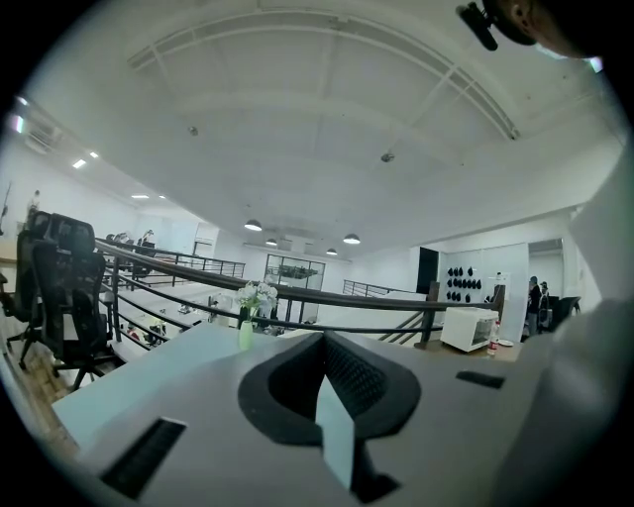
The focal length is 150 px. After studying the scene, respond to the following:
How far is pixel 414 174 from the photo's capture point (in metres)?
2.570

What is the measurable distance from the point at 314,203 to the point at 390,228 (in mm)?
2341

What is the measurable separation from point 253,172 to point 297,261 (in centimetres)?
466.5

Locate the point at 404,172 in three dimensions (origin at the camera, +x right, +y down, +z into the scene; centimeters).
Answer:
(176.5, -169.5, 260.1)

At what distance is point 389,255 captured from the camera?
4.712 metres

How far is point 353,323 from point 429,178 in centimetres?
332.4

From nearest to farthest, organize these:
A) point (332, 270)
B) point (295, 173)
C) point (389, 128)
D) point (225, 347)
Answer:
point (225, 347)
point (389, 128)
point (295, 173)
point (332, 270)

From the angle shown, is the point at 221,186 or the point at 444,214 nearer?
the point at 444,214

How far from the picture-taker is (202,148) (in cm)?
233.7

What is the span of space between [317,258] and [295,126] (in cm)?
581.1

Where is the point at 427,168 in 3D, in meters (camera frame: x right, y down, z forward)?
(2.138, -1.701, 2.319)

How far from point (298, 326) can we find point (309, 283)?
21.193ft

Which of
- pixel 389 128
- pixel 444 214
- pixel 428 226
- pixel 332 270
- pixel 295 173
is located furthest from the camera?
pixel 332 270

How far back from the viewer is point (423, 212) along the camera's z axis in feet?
9.348

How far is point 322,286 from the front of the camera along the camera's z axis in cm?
735.6

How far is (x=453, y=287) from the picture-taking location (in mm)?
3608

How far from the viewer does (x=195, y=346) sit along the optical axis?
0.450 meters

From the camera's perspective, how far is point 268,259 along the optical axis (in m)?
7.007

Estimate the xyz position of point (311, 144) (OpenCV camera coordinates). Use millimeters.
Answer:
(-133, -2069, 2406)

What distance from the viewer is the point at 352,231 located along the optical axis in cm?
562.8

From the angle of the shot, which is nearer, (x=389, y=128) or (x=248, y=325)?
(x=248, y=325)

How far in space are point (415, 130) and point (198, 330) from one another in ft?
10.945

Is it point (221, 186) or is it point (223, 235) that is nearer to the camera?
point (221, 186)
